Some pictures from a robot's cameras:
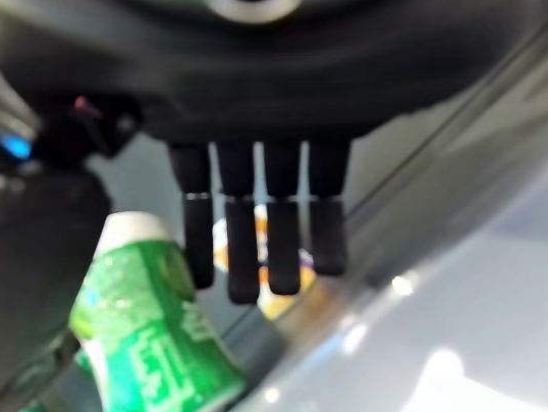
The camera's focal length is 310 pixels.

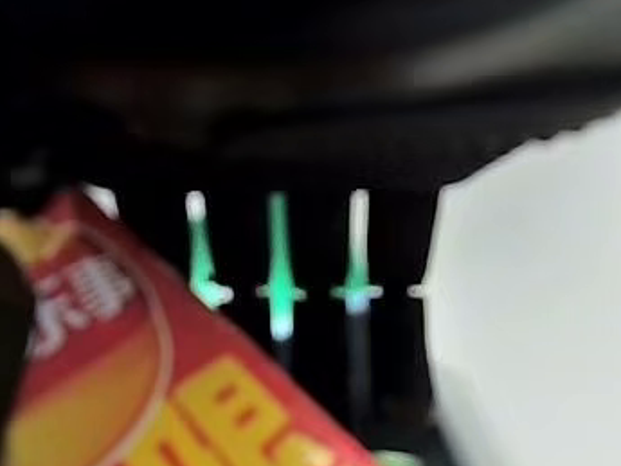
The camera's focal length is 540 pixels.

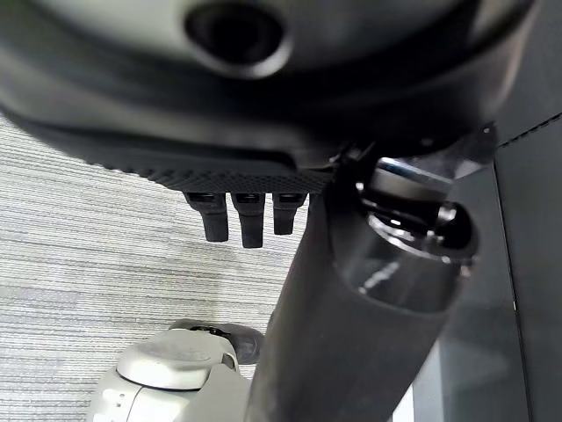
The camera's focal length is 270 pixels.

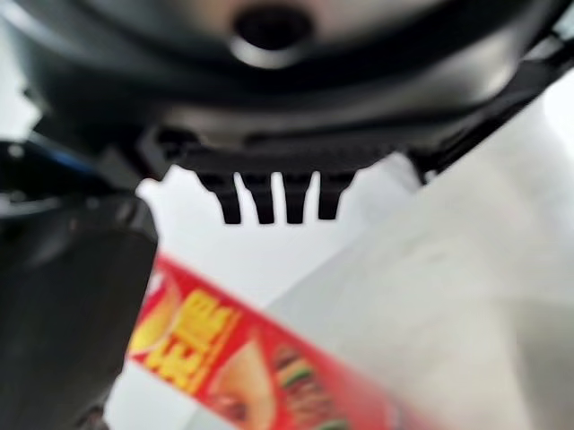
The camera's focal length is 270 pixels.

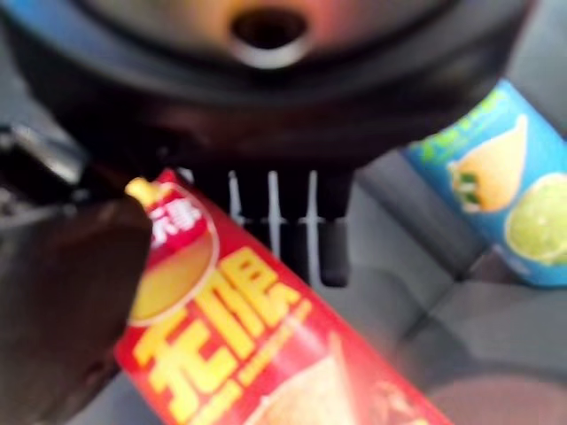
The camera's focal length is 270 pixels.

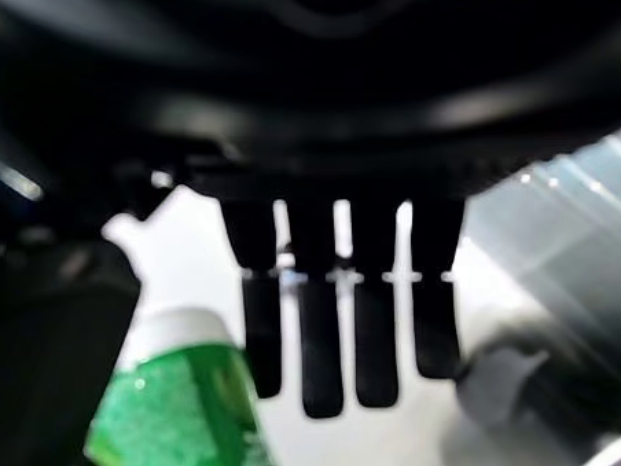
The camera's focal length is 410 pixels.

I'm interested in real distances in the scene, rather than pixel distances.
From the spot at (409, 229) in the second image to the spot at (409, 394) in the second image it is 3.4 centimeters.
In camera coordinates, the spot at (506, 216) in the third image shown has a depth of 58.3 centimeters.
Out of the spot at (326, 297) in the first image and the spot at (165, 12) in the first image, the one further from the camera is the spot at (326, 297) in the first image.
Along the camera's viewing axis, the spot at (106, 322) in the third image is 51.9 centimeters out.
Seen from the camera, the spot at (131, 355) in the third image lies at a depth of 23.5 centimeters.
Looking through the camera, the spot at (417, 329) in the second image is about 11.4 centimeters away.
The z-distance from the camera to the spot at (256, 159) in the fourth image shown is 7.5 centimeters.
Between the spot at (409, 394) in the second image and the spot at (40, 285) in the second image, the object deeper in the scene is the spot at (409, 394) in the second image.
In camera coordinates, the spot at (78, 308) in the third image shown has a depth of 51.2 centimeters.
